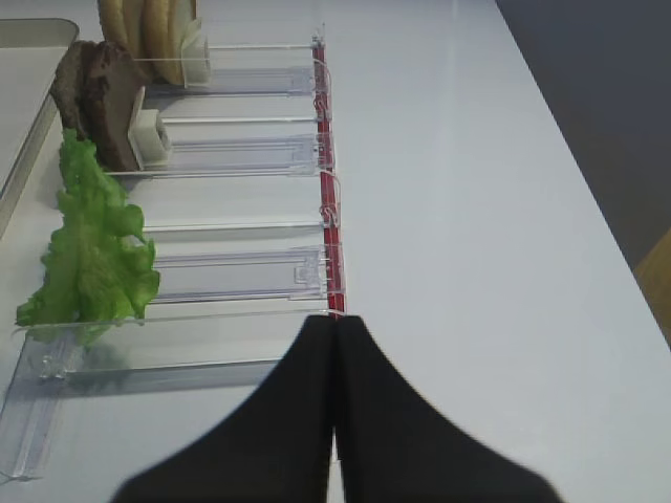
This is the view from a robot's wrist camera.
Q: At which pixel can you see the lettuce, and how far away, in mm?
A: x=95, y=253, 267 mm
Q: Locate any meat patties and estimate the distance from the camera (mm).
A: x=100, y=94, 328 mm
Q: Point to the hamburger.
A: I'd need a view that shows the hamburger, and this one doesn't.
